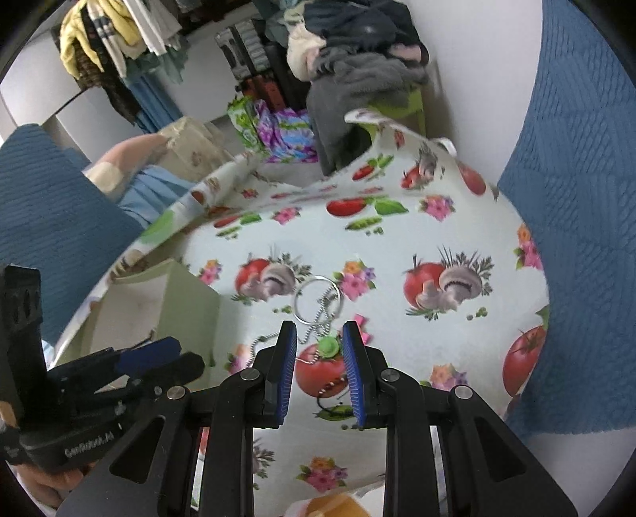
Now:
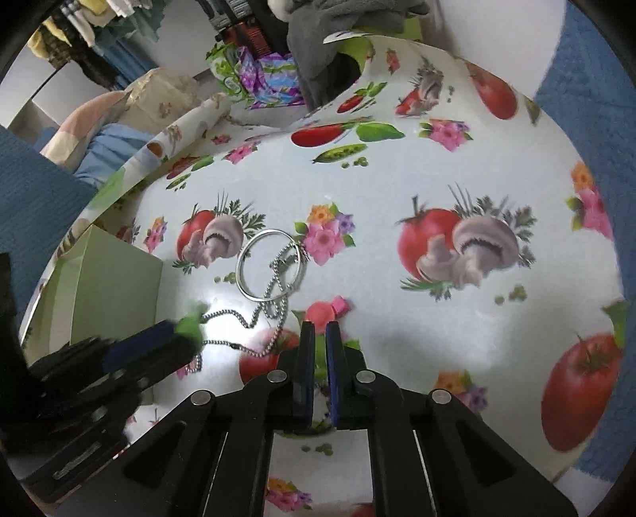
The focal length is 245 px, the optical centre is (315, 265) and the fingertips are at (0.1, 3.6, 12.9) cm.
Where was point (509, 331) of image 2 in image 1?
[477, 335]
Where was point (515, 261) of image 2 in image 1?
[480, 293]
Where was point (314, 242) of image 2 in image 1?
[348, 286]
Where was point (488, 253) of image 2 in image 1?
[462, 289]
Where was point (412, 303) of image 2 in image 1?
[413, 323]
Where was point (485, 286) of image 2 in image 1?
[460, 309]
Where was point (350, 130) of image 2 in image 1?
[370, 205]
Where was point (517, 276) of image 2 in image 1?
[481, 301]
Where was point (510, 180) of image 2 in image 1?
[478, 241]
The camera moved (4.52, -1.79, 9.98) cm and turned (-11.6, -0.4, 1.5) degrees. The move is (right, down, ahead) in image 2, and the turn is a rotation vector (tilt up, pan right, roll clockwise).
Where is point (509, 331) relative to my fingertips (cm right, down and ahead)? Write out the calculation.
In image 1: (477, 335)
Lens distortion: noticeable, but triangulation still works here
Without the rotation = (477, 335) rotated by (11.6, 0.4, -1.5) degrees = (475, 280)
Shift in y = 280 - 331 = -51 px
Pixels from centre = 280 - 265 = 15 px
Depth = (focal length * move down - pixels from centre * move ahead) / shift = (245 * (-1.79) - 15 * 9.98) / (-51) = (-438.55 - 149.7) / (-51) = -588.25 / (-51) = 11.5 cm
Right of the camera ≈ 12.4 cm
Down from the camera ≈ 4.2 cm
From the fingertips = (right, down, depth) - fingertips = (12.4, 4.2, 11.5) - (0.1, 3.6, 12.9) = (12.3, 0.6, -1.4) cm
Between the fingers? no
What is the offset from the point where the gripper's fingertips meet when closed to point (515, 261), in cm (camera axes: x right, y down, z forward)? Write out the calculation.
In image 1: (480, 293)
Lens distortion: too large to triangulate
Estimated depth ≈ 13.4 cm
Right of the camera ≈ 14.6 cm
Down from the camera ≈ -0.3 cm
From the fingertips = (right, down, depth) - fingertips = (14.6, -0.3, 13.4) - (0.1, 3.6, 12.9) = (14.5, -3.9, 0.5) cm
Between the fingers? no
